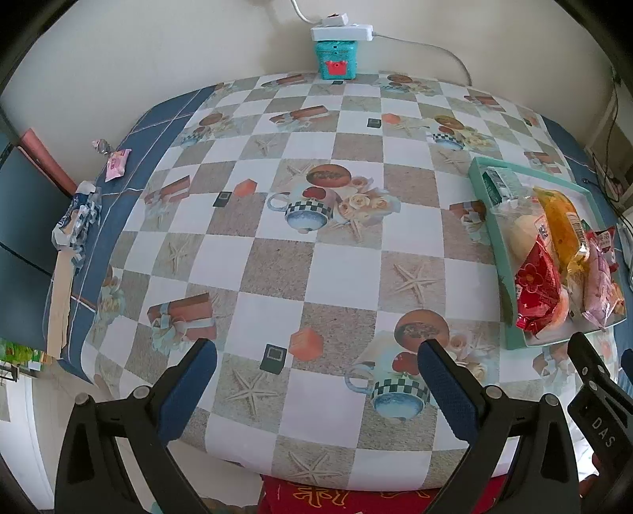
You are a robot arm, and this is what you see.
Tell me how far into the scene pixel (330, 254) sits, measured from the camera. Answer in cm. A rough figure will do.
About 24 cm
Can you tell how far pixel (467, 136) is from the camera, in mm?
About 288 mm
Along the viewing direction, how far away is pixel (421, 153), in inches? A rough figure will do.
About 11 in
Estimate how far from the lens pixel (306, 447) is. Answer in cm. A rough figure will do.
About 17 cm
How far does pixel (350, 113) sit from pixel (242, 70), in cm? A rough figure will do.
About 36 cm
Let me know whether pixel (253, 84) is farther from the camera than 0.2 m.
Yep
